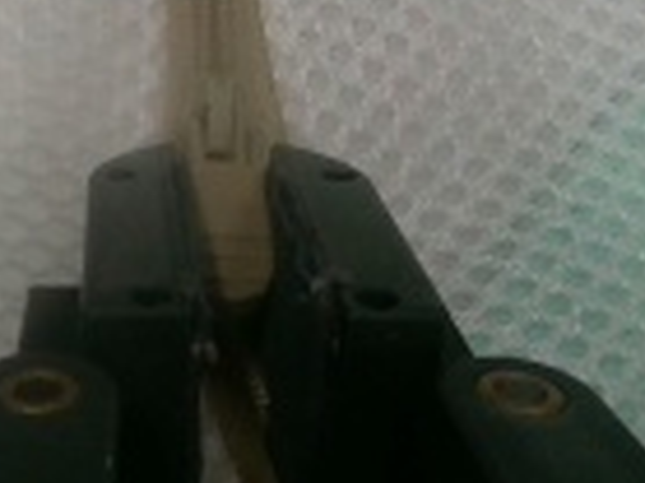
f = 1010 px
[request] Quick one: the surface at (x=573, y=276) or the surface at (x=229, y=262), which is farther out from the camera?
[reply] surface at (x=573, y=276)
[request] Give the depth of the surface at (x=494, y=336) relative to the camera. Use cm. Round it.
[reply] 12
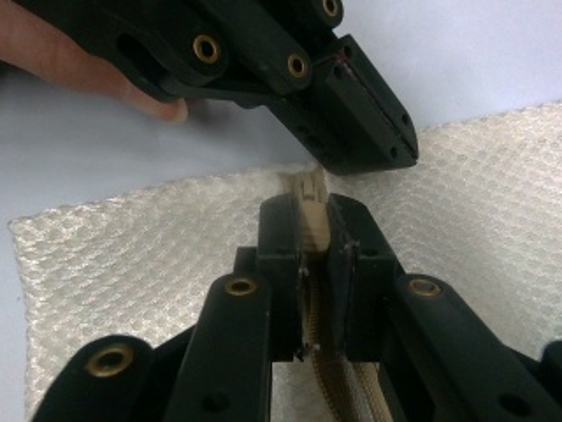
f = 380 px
[request] Quick one: the surface at (x=53, y=206) or the beige zipper at (x=313, y=222), which is farther out from the camera?
[reply] surface at (x=53, y=206)
[request] Give the depth of the surface at (x=67, y=266) relative to the camera. Use cm. Round it.
[reply] 11
